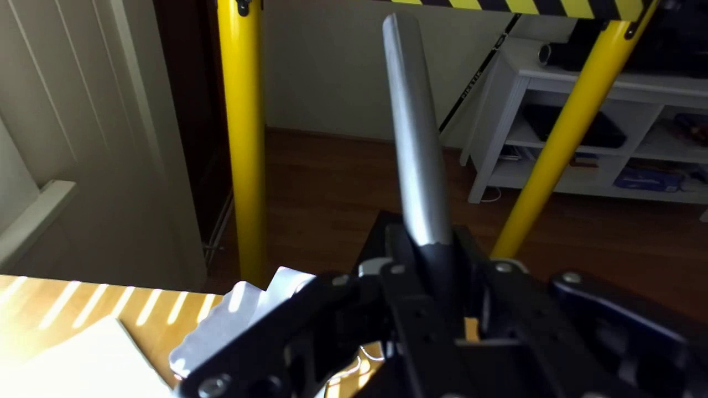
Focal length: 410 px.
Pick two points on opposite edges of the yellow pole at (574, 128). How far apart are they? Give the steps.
Physical size ≈ 6.0 cm
Endpoints: (558, 119), (584, 134)
Size in the image = √((584 - 558)² + (134 - 119)²) = 30 px
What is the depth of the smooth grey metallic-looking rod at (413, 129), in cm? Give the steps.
Physical size ≈ 1.7 cm
Endpoints: (394, 132), (437, 127)
Size in the image = √((437 - 394)² + (132 - 127)²) = 43 px
Depth = focal length · physical size / size in the image = 410 · 1.7 / 43 = 16.2 cm
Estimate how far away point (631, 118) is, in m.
1.62
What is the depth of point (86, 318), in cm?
39.9
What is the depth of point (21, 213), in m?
0.54
